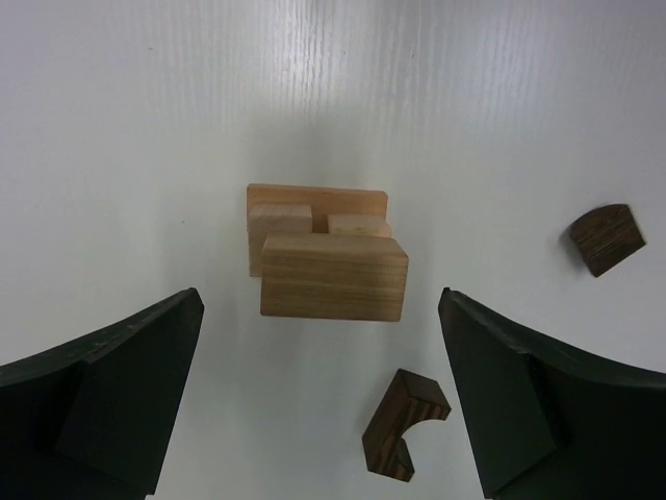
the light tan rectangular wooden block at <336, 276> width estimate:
3.5 centimetres
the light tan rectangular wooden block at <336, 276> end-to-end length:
5.8 centimetres
